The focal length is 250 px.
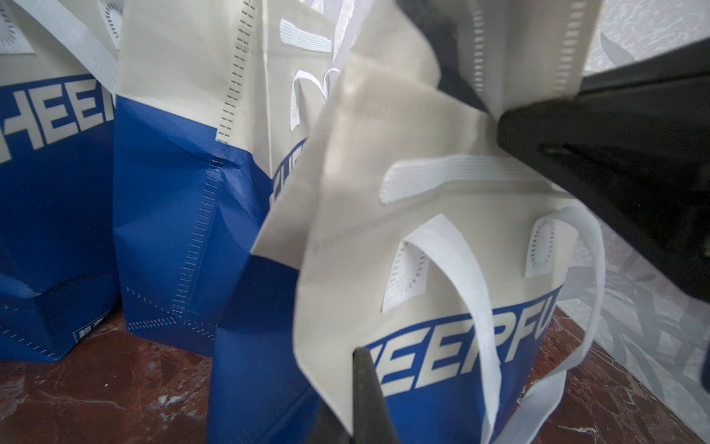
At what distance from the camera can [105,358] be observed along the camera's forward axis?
20.3 cm

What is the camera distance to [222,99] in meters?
0.150

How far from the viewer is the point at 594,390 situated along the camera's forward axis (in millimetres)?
348

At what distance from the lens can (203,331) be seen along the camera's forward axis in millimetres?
204

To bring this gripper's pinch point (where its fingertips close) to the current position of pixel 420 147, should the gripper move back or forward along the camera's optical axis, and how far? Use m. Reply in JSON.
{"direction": "back", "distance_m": 0.025}

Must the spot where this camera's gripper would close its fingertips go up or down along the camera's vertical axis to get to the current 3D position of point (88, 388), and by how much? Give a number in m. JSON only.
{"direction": "down", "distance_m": 0.067}

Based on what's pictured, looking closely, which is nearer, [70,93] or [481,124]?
[481,124]

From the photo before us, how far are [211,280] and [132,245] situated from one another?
0.055 m

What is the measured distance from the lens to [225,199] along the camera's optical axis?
17.0 cm

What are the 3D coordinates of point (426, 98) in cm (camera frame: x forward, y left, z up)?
(6.5, -1.9, 3.0)

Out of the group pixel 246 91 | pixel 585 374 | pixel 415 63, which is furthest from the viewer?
pixel 585 374

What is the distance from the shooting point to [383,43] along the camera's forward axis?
0.197 ft

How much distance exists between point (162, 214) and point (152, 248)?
0.082ft

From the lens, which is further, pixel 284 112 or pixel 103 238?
pixel 103 238

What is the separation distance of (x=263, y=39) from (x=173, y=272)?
0.160 meters

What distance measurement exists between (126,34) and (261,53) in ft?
0.202

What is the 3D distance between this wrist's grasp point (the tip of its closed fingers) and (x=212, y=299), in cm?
14.7

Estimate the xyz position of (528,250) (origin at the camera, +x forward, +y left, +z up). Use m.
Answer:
(0.108, -0.076, -0.012)

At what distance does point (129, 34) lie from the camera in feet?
0.388

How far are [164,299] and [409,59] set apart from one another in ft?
0.728

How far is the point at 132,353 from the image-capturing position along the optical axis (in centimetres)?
21.2

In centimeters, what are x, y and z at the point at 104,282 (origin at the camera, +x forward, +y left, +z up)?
(20.1, 20.2, -4.6)

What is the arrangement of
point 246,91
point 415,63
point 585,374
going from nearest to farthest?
point 415,63 → point 246,91 → point 585,374

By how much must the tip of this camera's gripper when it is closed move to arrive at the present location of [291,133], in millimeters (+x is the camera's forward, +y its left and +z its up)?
(75, 42, 107)

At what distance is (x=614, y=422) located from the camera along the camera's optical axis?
31.6 centimetres

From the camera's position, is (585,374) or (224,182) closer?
(224,182)

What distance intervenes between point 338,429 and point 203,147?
159 mm
